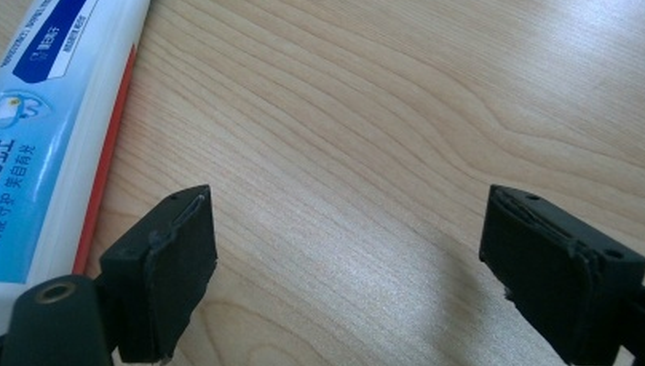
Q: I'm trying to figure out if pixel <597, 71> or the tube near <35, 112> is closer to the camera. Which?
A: the tube near <35, 112>
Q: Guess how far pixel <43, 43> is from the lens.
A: 119 mm
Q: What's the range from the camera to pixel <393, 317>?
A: 105 mm
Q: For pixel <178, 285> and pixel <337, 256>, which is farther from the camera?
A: pixel <337, 256>
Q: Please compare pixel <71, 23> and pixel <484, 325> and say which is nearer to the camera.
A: pixel <484, 325>
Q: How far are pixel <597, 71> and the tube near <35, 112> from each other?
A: 215 mm
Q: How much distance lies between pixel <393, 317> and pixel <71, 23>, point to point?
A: 156 mm
